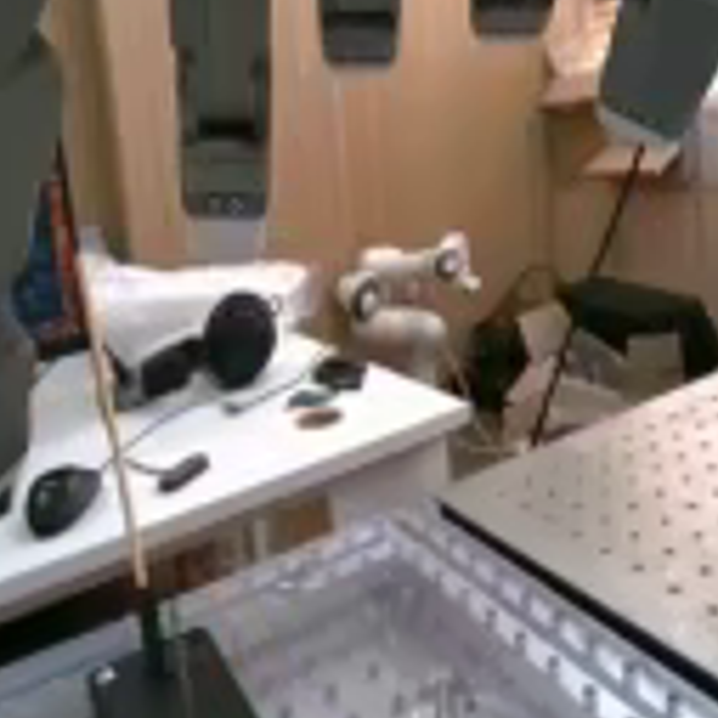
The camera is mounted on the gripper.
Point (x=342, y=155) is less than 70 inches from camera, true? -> nope
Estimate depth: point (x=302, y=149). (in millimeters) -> 2780 millimeters
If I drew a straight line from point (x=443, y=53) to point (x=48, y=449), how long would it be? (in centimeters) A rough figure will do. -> 246 centimeters
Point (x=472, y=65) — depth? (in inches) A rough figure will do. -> 125 inches
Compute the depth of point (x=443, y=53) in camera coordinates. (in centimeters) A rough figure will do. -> 310 centimeters
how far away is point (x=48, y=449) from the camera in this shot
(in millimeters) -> 978 millimeters
